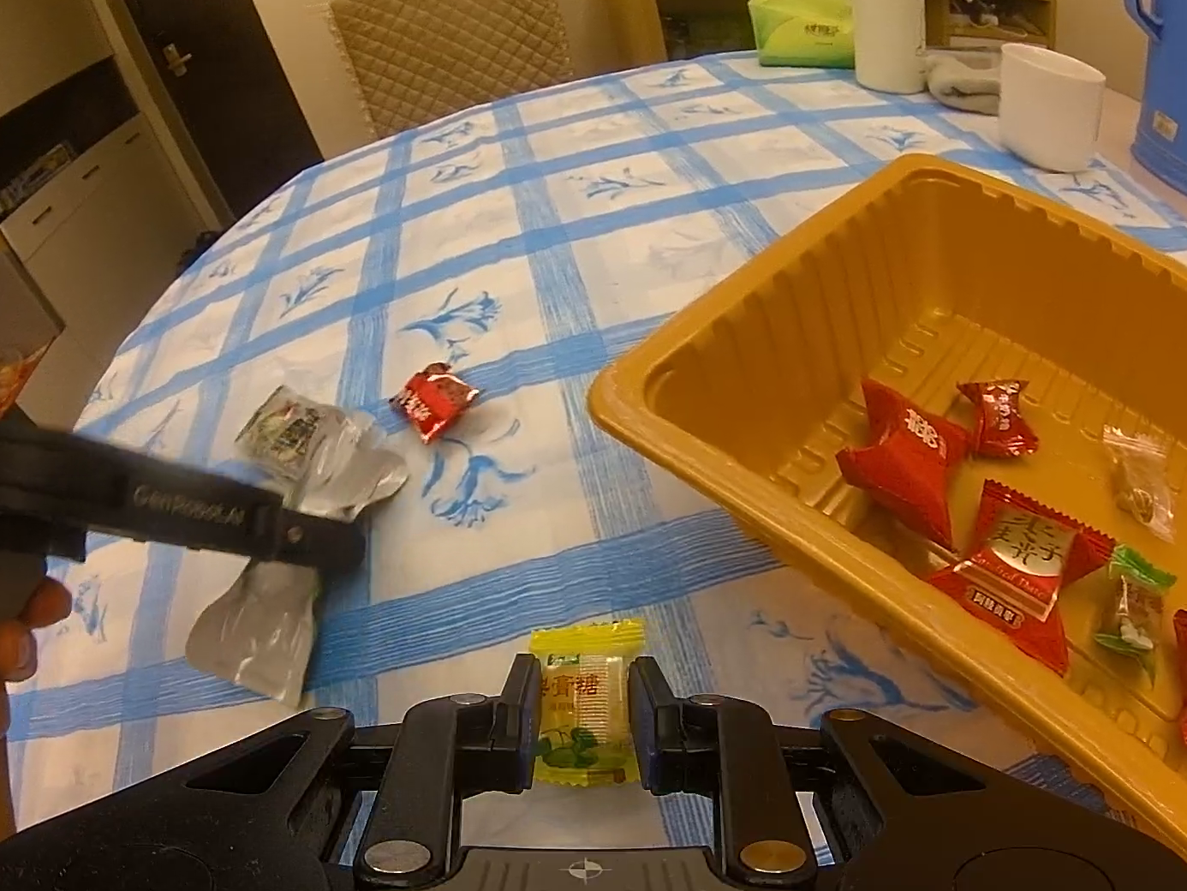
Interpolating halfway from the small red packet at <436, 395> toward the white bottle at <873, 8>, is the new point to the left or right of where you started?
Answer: right
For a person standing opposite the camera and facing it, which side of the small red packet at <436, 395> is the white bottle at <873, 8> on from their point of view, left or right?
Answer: left
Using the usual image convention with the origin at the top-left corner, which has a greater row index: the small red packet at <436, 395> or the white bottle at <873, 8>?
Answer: the small red packet
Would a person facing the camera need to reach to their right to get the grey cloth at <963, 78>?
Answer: no
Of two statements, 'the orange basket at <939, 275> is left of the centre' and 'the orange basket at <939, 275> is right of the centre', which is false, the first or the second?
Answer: the first
